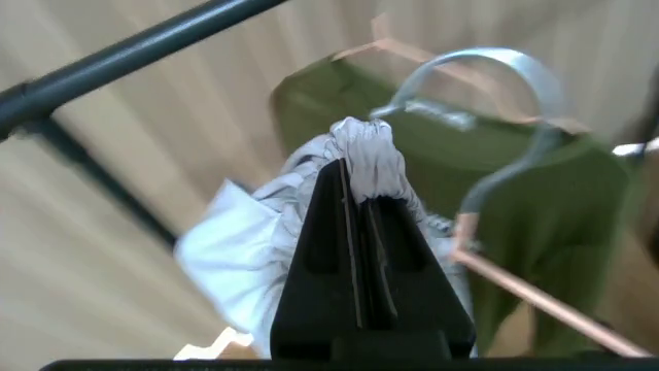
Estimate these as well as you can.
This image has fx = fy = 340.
Which of pixel (608, 124) and pixel (370, 25) is at the greater distance from the camera? -> pixel (608, 124)
Pixel (584, 116) closer than 41 cm to the lens? Answer yes or no. -> no
the depth at pixel (455, 40)? Give it in centimetres. -> ~63.9 cm
Please compute the straight-line distance between pixel (370, 25) and pixel (584, 116). Give it in centimetres. -> ~67.1 cm
